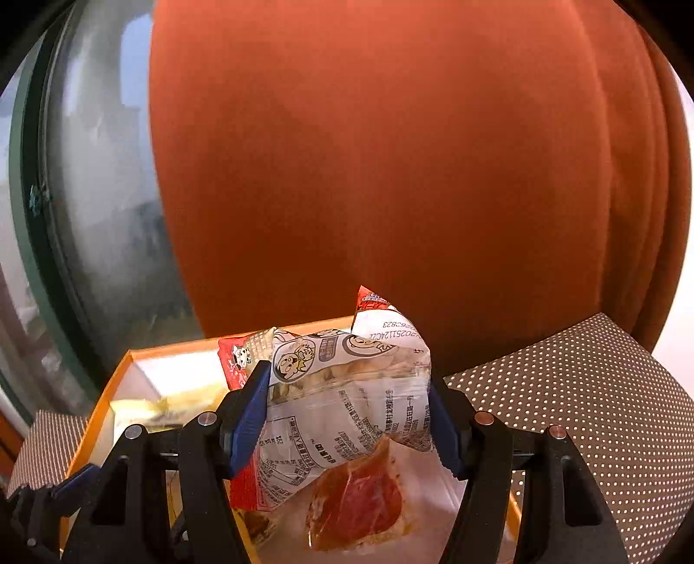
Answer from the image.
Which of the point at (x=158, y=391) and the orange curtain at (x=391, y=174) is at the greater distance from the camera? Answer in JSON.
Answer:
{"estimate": "point at (x=158, y=391)"}
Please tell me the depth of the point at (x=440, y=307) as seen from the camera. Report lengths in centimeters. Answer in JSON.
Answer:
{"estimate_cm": 24.6}
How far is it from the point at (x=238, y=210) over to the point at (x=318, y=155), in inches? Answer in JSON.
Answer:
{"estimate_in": 2.6}
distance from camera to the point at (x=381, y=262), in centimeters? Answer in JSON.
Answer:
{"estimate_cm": 20.9}
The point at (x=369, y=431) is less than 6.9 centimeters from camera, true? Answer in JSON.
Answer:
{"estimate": false}
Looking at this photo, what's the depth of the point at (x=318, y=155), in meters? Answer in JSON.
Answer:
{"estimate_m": 0.156}
